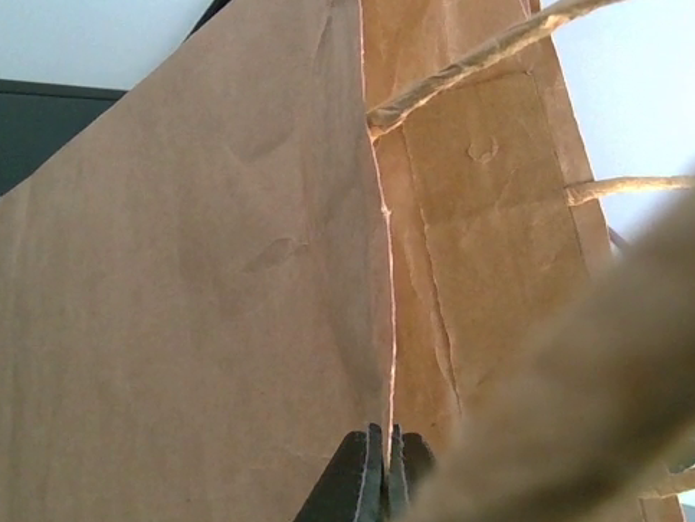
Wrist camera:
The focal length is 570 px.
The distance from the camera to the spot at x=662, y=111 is 59 cm.
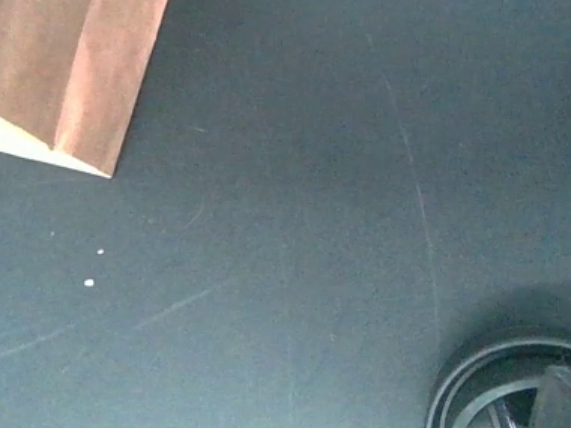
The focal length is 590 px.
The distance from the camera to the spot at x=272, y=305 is 29 cm.
